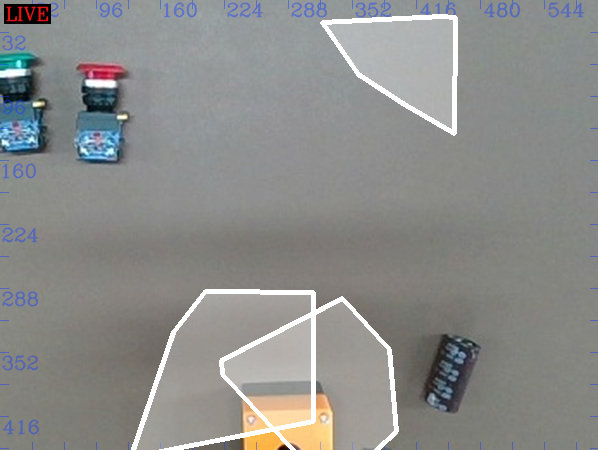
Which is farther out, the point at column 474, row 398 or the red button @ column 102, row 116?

the point at column 474, row 398

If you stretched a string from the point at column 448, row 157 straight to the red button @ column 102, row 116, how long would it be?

roughly 0.292 metres

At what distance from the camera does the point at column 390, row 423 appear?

roughly 0.619 metres

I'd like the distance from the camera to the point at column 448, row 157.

roughly 0.586 metres

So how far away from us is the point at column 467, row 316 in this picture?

roughly 0.610 metres

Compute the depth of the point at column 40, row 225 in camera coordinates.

roughly 0.555 metres

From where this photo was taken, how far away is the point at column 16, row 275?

roughly 0.560 metres

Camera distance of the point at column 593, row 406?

roughly 0.637 metres

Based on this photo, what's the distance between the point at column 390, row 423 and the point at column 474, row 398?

roughly 0.079 metres

